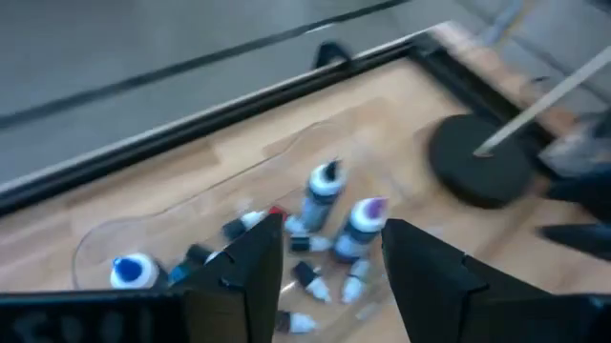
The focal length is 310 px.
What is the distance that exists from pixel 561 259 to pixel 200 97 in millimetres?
1492

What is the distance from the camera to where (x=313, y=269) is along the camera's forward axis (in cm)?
32.7

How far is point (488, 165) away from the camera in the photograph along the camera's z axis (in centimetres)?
40.5

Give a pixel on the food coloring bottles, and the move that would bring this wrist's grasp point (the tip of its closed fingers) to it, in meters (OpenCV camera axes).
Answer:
[325, 191], offset (0.005, -0.004, 0.169)

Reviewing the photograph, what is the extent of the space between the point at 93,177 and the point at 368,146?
0.341 m

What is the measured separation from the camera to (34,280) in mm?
290

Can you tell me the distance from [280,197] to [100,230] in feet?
0.634

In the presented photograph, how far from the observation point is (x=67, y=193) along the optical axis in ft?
1.110

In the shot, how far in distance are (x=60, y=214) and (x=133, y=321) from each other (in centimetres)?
38.0

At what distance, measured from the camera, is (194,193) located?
35.7cm

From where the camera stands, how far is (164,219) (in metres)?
0.336

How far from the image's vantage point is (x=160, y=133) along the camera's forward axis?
37.7 cm

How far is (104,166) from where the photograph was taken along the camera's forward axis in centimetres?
34.7

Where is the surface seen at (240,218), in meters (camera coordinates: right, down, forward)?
(-0.076, 0.050, 0.347)

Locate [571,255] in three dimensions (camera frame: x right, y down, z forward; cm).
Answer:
(32.5, 10.1, 37.8)

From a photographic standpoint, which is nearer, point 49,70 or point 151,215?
point 151,215

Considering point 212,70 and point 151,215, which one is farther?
point 212,70
